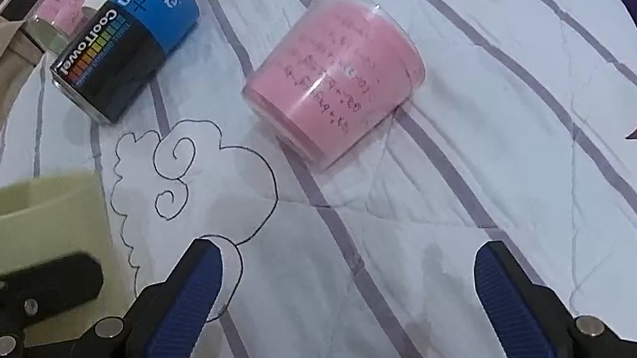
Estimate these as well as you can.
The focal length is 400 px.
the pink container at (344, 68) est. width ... 7.1 centimeters
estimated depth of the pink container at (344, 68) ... 17.0 centimeters
